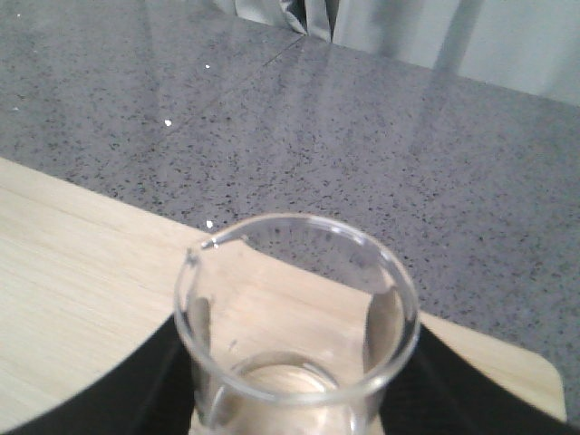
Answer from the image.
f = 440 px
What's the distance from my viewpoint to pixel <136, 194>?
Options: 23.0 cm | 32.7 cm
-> 23.0 cm
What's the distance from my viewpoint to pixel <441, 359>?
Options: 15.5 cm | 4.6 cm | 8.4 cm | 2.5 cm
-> 8.4 cm
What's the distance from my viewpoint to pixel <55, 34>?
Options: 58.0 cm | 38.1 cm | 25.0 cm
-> 38.1 cm
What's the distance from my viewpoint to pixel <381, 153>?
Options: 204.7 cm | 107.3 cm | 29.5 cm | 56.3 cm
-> 29.5 cm
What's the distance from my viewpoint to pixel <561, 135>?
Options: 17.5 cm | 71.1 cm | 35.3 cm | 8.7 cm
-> 35.3 cm
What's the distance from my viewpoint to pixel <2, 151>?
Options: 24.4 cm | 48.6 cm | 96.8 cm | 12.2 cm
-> 24.4 cm
